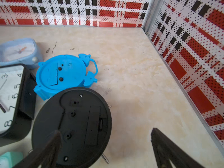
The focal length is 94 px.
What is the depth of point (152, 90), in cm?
25.6
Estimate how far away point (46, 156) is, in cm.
7.8
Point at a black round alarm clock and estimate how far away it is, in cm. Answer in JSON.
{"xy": [73, 120], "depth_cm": 14.8}
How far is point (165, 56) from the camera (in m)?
0.400
